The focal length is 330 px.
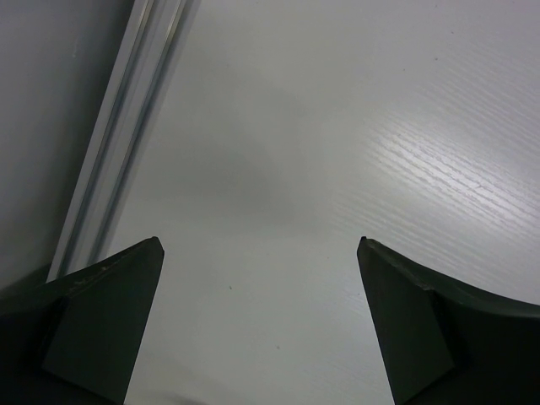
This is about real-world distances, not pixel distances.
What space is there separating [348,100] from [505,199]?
0.13 metres

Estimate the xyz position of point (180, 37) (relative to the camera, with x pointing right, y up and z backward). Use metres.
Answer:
(-0.064, 0.115, -0.228)

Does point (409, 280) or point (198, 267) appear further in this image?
point (198, 267)

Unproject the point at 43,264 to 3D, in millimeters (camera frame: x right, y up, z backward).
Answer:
(-267, -72, -380)

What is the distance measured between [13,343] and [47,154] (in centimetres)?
30.0

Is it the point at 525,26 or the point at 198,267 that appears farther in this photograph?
the point at 198,267

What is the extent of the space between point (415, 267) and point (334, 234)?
152 millimetres

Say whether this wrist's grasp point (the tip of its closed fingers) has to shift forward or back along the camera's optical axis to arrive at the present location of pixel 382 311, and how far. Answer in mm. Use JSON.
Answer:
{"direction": "back", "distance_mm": 33}

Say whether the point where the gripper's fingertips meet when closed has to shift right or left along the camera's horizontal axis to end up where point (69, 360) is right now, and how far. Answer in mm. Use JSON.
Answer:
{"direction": "left", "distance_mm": 44}

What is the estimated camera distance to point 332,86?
226mm

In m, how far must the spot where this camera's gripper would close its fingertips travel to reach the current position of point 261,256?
0.12

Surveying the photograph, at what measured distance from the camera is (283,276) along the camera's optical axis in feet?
0.89

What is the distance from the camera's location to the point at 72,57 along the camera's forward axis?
27.2 centimetres

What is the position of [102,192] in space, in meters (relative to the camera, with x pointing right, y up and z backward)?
(-0.144, 0.009, -0.277)

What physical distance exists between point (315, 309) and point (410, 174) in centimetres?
13.2

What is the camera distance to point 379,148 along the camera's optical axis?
0.767 ft

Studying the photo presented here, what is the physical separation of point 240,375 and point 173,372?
0.07 metres

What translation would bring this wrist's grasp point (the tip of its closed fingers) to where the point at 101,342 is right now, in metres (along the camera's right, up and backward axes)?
(-0.044, -0.022, 0.053)

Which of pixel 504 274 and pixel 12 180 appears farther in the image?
pixel 12 180

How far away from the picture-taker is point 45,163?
1.015 feet

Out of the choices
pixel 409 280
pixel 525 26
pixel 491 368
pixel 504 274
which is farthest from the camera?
pixel 504 274

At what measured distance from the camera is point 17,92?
252mm

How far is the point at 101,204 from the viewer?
0.28m

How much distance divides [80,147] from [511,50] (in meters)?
0.35

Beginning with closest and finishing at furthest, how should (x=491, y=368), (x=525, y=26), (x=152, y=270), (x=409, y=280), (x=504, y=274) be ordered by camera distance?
1. (x=491, y=368)
2. (x=409, y=280)
3. (x=152, y=270)
4. (x=525, y=26)
5. (x=504, y=274)

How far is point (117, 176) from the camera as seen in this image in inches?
10.56

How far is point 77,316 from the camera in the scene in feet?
0.28
